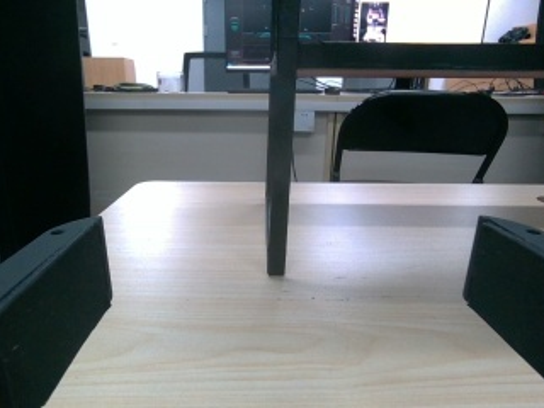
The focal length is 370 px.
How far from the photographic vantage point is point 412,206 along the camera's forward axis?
42.5 centimetres

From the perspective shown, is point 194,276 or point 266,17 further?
point 266,17

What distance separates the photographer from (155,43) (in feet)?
13.050

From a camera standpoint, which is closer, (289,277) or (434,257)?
(289,277)

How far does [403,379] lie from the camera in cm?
17.9

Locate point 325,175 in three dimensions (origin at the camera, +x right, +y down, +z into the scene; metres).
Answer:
(0.223, -0.119, 1.578)

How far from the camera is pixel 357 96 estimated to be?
1.508 m

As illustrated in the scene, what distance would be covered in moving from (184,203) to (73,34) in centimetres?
96.6

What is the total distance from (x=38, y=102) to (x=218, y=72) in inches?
50.43

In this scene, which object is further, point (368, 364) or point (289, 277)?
point (289, 277)

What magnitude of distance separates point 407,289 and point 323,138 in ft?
4.350

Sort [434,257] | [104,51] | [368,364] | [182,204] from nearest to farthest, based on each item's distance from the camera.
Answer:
1. [368,364]
2. [434,257]
3. [182,204]
4. [104,51]

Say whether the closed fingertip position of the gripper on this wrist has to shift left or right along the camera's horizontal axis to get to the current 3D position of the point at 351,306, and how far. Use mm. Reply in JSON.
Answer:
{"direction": "right", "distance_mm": 46}

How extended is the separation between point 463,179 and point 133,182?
4.380 ft

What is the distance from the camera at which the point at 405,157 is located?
4.822 ft

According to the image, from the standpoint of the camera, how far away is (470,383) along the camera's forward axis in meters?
0.178

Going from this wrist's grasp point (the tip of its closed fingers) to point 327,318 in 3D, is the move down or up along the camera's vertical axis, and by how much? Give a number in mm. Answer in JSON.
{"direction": "down", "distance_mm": 62}

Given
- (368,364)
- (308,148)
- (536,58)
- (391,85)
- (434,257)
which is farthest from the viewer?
(391,85)

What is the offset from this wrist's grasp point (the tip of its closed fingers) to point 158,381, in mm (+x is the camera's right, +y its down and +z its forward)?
(-57, 78, 59)

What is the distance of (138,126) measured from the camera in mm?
1457

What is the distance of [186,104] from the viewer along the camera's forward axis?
1440 mm

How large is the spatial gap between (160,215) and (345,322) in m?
0.241

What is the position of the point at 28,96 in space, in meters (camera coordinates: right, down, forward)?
(-0.767, -0.340, 1.103)

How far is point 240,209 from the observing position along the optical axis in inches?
15.86

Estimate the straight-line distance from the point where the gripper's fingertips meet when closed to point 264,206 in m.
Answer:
0.301

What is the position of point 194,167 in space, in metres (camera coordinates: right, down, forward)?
(-0.322, -0.152, 1.514)

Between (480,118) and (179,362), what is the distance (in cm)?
101.2
